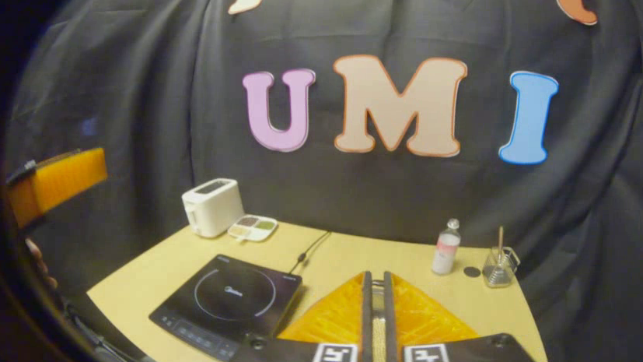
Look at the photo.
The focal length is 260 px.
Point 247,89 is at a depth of 0.747 metres.
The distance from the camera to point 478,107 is 0.512 metres.
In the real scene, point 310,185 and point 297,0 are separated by 0.686 metres, point to point.
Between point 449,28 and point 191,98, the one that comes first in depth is point 449,28.
